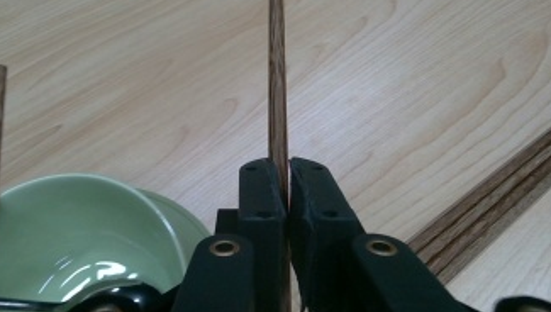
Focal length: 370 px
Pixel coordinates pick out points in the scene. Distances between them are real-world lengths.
Between the spot at (241, 78) and the spot at (312, 143), the distance is 76 millimetres.
Between the spot at (239, 46) and the spot at (19, 94), the distance is 177 millimetres.
Between the spot at (297, 112) and the spot at (112, 16), the distance is 185 millimetres.
The distance from the camera to the spot at (226, 4) is 320 millimetres.
Seen from the camera, the spot at (112, 16) lies at a depth of 311 millimetres.
The scene depth at the spot at (297, 112) is 271 millimetres.
The depth of the spot at (241, 78) is 284 millimetres.
The camera sees the spot at (312, 143) at a depth of 260 millimetres.
